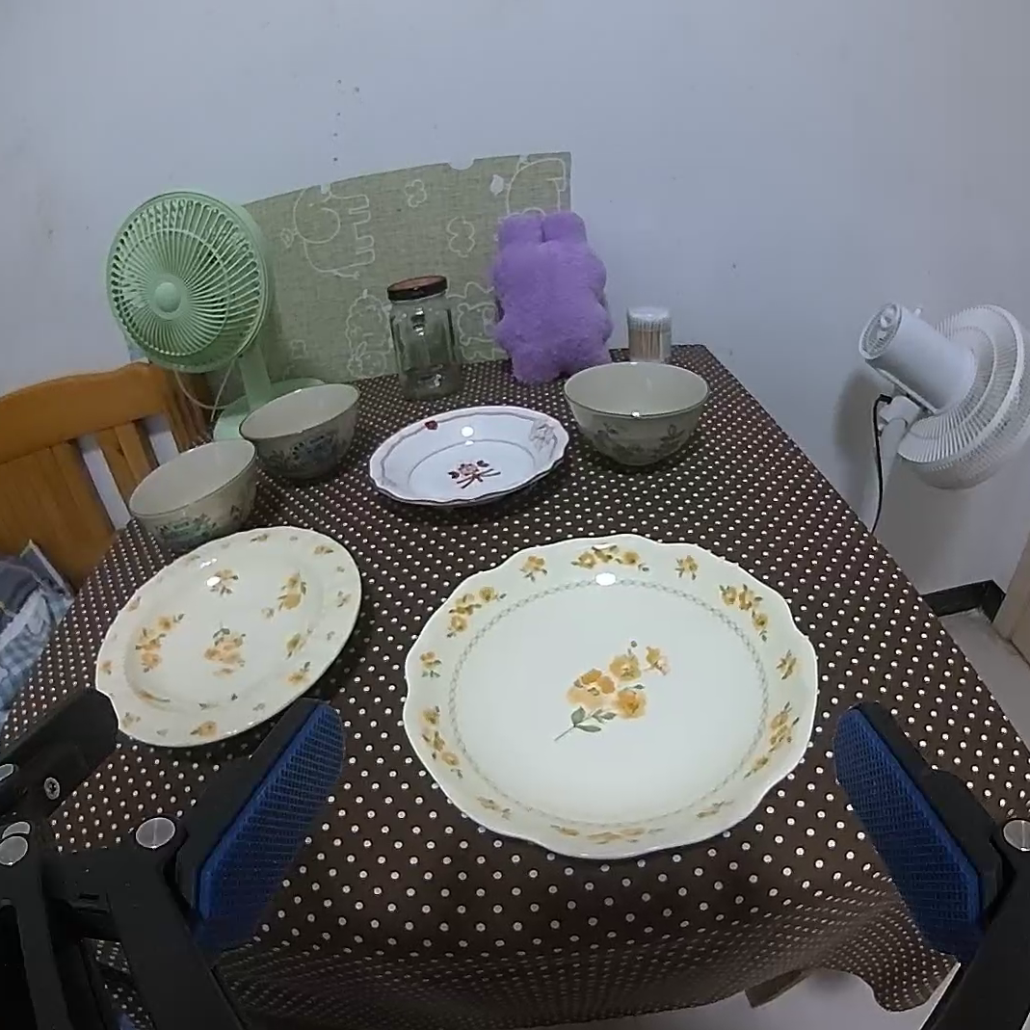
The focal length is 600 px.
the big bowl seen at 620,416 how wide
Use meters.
0.102 m.
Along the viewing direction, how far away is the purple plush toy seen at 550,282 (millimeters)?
649 mm.
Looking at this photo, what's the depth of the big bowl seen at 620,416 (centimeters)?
45.1 cm.
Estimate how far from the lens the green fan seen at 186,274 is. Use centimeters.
45.5 cm.
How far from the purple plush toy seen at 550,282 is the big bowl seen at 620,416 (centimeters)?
29.1 cm.
